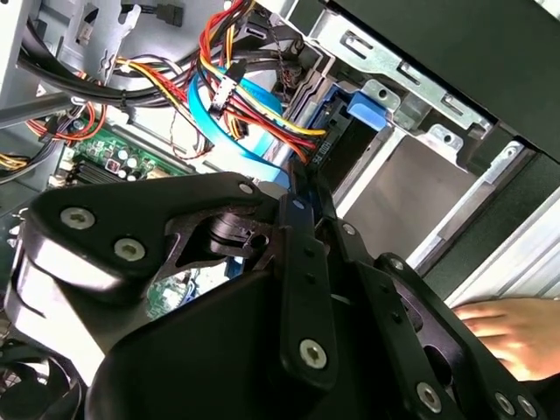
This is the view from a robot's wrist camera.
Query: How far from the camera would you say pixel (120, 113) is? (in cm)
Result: 29.0 cm from the camera.
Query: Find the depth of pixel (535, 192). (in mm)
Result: It's 145 mm away.
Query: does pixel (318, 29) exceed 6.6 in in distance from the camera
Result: No
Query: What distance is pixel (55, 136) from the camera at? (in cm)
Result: The depth is 26.1 cm.
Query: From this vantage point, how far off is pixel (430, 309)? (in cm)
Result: Estimated at 10.6 cm.
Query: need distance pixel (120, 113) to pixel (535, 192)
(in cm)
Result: 29.1 cm
